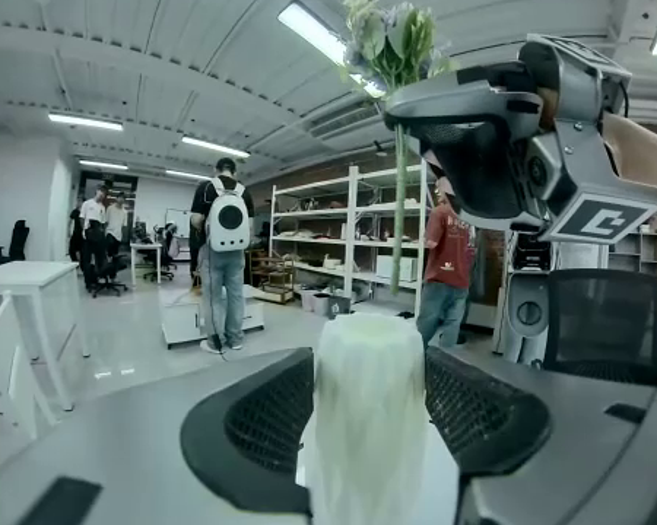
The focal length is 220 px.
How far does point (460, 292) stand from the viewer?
4.946ft

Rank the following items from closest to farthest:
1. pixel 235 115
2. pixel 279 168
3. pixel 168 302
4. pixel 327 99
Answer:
pixel 168 302
pixel 327 99
pixel 235 115
pixel 279 168

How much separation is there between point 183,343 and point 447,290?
2.310 meters

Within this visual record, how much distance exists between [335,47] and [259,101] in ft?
5.717

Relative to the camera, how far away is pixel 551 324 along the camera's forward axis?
52.1 cm

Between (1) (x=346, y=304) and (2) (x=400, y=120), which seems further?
(1) (x=346, y=304)

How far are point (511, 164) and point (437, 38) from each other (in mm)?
2294

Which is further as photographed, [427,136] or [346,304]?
[346,304]

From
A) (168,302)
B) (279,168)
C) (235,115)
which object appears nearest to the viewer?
(168,302)

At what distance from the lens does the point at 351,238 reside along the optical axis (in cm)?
268.4

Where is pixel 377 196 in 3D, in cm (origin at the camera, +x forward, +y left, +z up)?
(303.6, -69.5, 96.3)

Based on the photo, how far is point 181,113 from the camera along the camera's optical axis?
9.111 feet

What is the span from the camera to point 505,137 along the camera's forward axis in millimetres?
106

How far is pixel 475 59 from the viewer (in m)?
1.270

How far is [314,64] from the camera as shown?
1818 mm

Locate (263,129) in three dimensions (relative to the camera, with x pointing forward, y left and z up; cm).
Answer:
(342.4, 119.6, 227.1)

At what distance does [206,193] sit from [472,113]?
1.861 meters

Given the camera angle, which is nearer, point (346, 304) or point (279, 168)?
point (346, 304)

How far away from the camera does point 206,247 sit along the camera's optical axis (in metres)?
1.654

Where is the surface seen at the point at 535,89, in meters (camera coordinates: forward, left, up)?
(0.076, -0.126, 0.108)

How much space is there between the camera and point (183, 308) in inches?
70.44

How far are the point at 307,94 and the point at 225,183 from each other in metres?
1.747

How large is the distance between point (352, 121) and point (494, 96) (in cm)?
305.7
